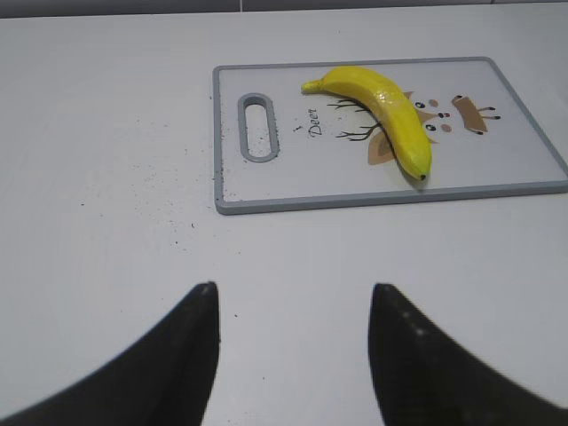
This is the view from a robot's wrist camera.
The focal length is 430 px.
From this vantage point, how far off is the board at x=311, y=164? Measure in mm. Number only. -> 445
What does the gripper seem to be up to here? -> Possibly about to pick up the fruit
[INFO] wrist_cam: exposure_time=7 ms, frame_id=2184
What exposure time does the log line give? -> The log line gives an exposure time of 7 ms.
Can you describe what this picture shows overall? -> A yellow banana lies on a light cutting board with a grey border, a slot-shaped handle hole and a printed deer design. The board rests on a plain white surface with some small dark specks. Two dark, blurry gripper fingers poke in from the bottom edge.
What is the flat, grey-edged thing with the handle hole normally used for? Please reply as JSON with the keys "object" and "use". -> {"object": "cutting board", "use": "chopping and preparing food"}
